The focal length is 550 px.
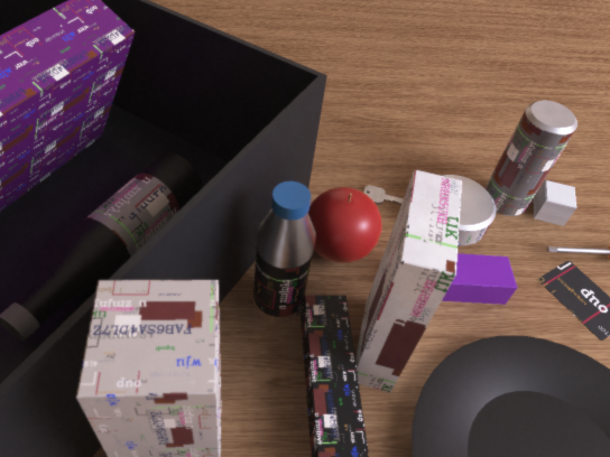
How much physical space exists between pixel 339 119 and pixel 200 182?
0.24 meters

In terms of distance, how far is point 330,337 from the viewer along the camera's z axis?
48.8 centimetres

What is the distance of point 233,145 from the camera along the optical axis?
0.64 metres

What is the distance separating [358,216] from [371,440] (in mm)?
205

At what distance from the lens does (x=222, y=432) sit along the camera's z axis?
46.0 centimetres

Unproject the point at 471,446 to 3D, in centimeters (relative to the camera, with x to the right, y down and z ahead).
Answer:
(14.2, 18.6, 47.3)

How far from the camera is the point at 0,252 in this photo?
1.792ft

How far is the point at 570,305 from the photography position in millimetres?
585

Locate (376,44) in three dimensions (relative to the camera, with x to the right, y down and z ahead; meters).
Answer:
(0.113, -0.292, 0.874)

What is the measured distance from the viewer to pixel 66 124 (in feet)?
1.81

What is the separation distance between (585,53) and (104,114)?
2.530 ft

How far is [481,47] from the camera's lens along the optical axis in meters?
0.90

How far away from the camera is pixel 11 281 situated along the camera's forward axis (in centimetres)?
52.6

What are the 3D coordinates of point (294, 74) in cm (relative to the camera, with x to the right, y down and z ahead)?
(-1.0, -14.8, 52.5)

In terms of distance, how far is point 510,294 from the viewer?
0.56 meters

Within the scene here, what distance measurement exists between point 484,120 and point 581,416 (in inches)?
16.59

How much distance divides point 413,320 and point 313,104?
22.7 centimetres

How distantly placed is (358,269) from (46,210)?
0.34 metres
